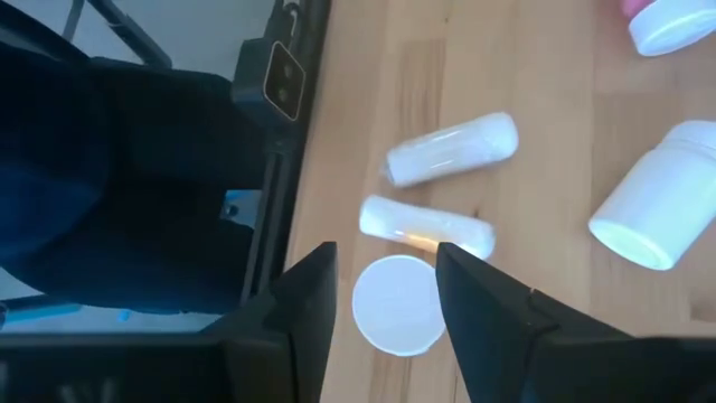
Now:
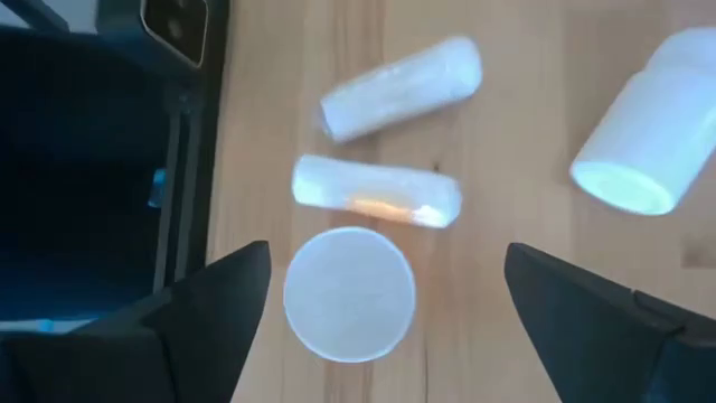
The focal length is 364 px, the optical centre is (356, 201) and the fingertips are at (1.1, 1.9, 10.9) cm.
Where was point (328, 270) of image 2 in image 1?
[387, 286]
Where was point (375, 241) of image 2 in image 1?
[422, 267]
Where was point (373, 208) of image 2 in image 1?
[421, 242]
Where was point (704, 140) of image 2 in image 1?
[700, 213]
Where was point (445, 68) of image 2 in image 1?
[485, 138]
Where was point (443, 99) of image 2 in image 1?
[484, 160]
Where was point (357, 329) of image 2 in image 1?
[402, 330]
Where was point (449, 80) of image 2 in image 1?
[488, 146]
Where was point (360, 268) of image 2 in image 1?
[410, 286]
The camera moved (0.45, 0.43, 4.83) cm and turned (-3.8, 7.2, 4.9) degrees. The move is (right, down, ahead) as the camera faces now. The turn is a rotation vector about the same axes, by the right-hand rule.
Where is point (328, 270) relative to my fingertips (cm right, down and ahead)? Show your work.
In image 1: (387, 286)
Lens distortion: small
Without the rotation = (387, 286) rotated by (3.8, -7.2, -4.9) degrees = (347, 260)
Parallax in x = 347 - 328 = 19 px
Pixels from centre = 347 - 356 = -9 px
Depth = (focal length * move right - pixels from centre * move ahead) / parallax = (364 * 0.45 - (-9) * 4.83) / 19 = (163.8 - (-43.47)) / 19 = 207.27 / 19 = 10.9 cm
Right of the camera = (x - centre x) * depth / focal length = (328 - 356) * 10.9 / 364 = -0.8 cm
Down from the camera = (y - centre y) * depth / focal length = (270 - 201) * 10.9 / 364 = 2.1 cm
From the fingertips = (right, down, depth) - fingertips = (-0.8, 2.1, 10.9) - (1.1, 1.9, 10.9) = (-1.9, 0.2, 0.0) cm
Would the fingertips close on that exact spot? yes
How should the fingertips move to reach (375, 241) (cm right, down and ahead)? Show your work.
In image 1: (422, 267)
Lens distortion: small
Without the rotation = (422, 267) rotated by (3.8, -7.2, -4.9) degrees = (379, 238)
Parallax in x = 379 - 375 = 4 px, too small to triangulate
Estimated depth: about 11.5 cm
Right of the camera = (x - centre x) * depth / focal length = (375 - 356) * 11.5 / 364 = 0.6 cm
Down from the camera = (y - centre y) * depth / focal length = (241 - 201) * 11.5 / 364 = 1.3 cm
From the fingertips = (right, down, depth) - fingertips = (0.6, 1.3, 11.5) - (1.1, 1.9, 10.9) = (-0.5, -0.6, 0.6) cm
Would the fingertips close on that exact spot? maybe
